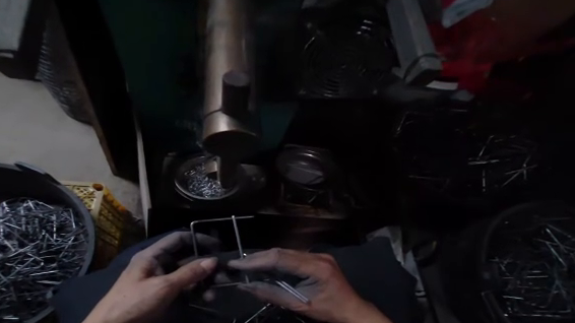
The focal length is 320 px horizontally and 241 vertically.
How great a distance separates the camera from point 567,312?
525 mm

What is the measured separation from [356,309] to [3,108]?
4.378ft

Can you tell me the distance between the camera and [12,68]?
282 millimetres

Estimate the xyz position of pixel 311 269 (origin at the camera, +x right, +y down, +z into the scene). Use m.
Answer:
(0.022, 0.130, 0.273)

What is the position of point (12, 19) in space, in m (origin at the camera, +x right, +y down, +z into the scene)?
(-0.236, -0.156, 0.293)

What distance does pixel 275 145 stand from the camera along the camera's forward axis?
0.801m

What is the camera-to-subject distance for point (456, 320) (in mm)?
601

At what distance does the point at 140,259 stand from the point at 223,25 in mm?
261

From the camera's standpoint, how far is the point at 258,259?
283mm

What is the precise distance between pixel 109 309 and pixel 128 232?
794mm

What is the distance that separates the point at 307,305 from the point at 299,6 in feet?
1.679

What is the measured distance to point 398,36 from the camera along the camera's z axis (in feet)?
1.264

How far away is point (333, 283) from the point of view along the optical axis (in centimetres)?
27.5

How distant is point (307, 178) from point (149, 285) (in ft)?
2.212

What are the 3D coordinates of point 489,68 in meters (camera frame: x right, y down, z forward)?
(0.440, -0.257, 0.820)

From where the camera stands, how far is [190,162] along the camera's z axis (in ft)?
2.605

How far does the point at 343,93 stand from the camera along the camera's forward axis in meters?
0.583

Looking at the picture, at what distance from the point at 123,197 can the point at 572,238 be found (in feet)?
3.681
